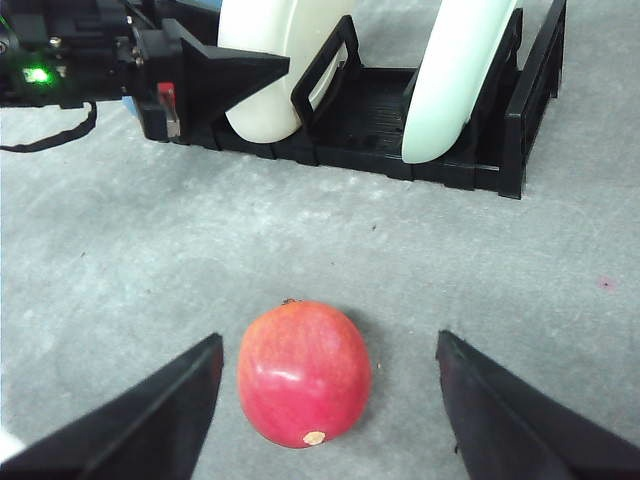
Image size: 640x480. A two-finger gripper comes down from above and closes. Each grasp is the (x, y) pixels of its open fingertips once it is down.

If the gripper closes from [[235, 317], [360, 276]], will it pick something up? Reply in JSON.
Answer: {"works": false, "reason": "slips"}

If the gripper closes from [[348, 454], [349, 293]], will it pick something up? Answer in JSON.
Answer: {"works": false, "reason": "slips"}

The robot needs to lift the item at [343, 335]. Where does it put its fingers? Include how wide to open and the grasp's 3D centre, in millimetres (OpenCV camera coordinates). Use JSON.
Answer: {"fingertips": [[305, 457], [308, 300]], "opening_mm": 89, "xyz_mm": [-12, 75, 256]}

